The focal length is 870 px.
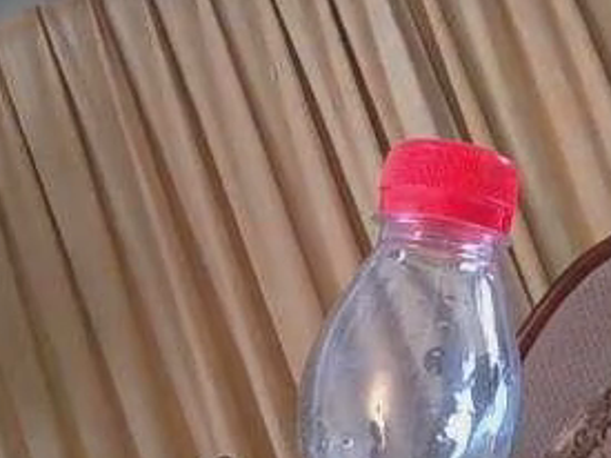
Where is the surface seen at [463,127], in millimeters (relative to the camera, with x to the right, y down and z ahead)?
(424, -267, 2352)

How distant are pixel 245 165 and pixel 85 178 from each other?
1.653 feet

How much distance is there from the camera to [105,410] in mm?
2614

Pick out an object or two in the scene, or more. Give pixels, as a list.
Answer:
- bottle (416,381)

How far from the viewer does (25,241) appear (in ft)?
8.900

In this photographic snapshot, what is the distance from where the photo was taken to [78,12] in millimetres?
2740

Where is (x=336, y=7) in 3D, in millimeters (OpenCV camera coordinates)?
(92, -623, 2543)

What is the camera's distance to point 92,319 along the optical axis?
2644mm

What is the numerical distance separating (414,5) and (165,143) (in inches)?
32.43

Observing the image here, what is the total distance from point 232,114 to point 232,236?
14.05 inches

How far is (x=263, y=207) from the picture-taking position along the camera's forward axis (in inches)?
100.36

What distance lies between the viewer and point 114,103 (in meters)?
2.688

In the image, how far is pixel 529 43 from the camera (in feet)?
8.082

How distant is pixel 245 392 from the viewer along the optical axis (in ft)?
8.262

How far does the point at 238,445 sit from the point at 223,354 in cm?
26.9
